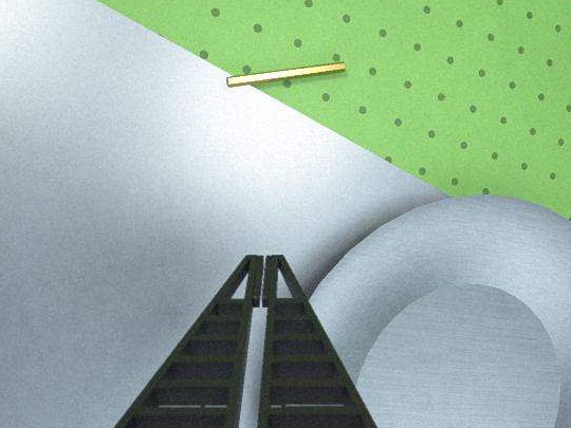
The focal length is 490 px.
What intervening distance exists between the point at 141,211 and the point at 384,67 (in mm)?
139

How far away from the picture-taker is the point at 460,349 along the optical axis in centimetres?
25.8

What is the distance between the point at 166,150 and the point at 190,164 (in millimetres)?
12

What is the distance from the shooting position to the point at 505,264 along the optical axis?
25.7 cm

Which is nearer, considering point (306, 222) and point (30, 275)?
point (30, 275)

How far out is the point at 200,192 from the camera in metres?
0.226

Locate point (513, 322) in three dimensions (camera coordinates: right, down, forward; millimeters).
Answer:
(126, 60, 266)

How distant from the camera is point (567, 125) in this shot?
0.902 feet

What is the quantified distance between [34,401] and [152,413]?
0.472 ft

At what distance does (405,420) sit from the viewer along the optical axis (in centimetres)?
25.2

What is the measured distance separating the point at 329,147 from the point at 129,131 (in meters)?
0.093

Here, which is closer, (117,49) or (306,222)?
(117,49)

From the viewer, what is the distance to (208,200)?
0.743 feet

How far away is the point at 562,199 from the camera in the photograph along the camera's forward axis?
276mm

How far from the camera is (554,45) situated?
271 millimetres

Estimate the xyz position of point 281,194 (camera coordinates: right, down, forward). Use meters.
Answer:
(-0.002, -0.009, 0.235)
